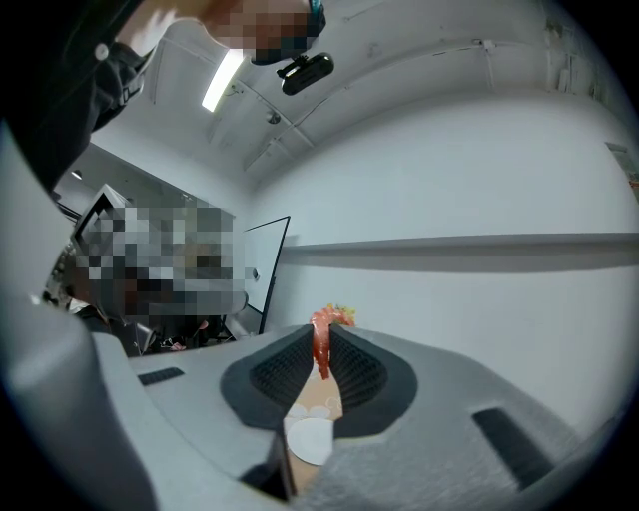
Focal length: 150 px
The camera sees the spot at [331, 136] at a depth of 1484 millimeters.
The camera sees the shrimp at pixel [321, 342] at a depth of 101 millimeters.
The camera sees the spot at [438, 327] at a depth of 602 millimeters.
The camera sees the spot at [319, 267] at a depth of 1227 millimeters.
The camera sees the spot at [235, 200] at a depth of 2260 millimeters.
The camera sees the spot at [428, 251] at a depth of 743 millimeters.
